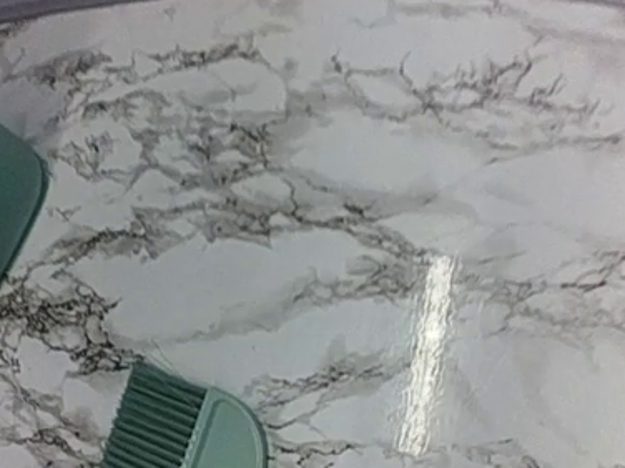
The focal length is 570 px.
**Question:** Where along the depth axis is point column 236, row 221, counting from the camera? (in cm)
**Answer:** 39.9cm.

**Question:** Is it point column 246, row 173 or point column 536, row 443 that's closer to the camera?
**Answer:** Point column 536, row 443.

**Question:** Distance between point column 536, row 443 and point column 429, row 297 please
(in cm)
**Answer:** 11.3cm.

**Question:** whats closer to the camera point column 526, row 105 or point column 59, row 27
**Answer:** Point column 526, row 105.

